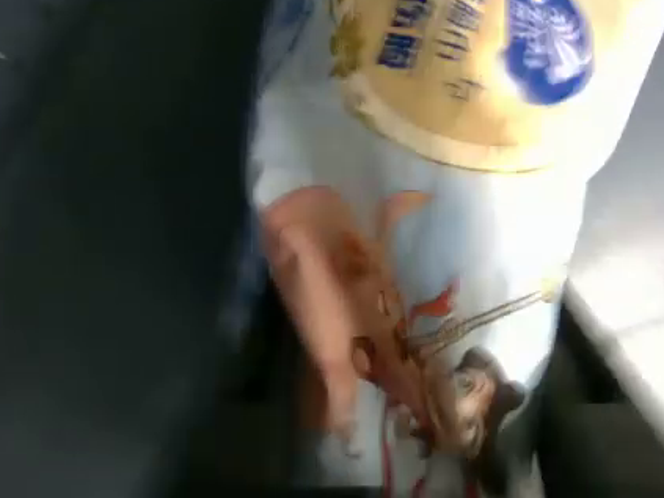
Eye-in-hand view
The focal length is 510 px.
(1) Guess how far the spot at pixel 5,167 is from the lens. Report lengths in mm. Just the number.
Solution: 234
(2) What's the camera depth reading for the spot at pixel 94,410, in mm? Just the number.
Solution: 216
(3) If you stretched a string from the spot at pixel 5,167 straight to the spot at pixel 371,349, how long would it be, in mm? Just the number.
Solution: 217
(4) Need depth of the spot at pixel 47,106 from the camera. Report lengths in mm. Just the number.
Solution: 229
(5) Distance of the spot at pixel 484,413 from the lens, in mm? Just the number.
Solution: 77
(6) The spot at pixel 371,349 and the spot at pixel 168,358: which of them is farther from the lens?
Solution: spot at pixel 168,358
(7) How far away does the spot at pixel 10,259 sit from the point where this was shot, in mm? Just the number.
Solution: 230
